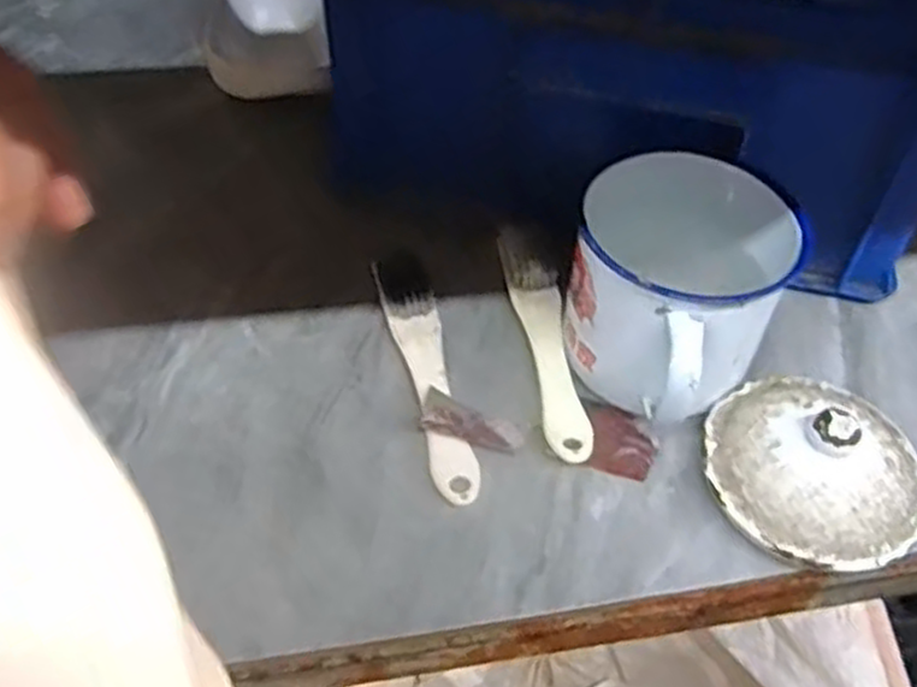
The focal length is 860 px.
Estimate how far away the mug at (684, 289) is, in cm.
41.9
